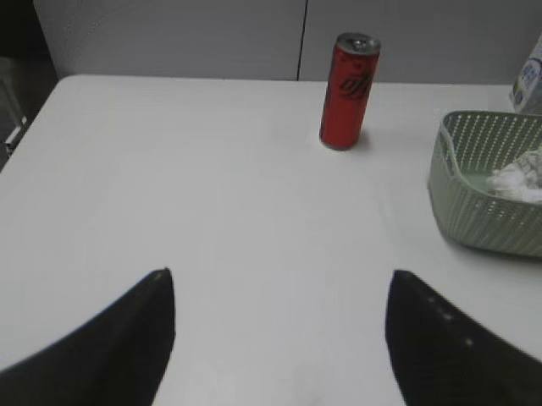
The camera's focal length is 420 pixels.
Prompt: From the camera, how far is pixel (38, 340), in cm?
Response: roughly 35.2 cm

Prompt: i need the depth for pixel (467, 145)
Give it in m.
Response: roughly 0.517 m

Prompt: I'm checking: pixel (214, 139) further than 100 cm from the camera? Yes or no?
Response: no

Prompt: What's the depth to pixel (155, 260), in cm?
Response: roughly 41.5 cm

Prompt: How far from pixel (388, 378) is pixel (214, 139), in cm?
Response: roughly 35.5 cm

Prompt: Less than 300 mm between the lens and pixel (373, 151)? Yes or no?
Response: no

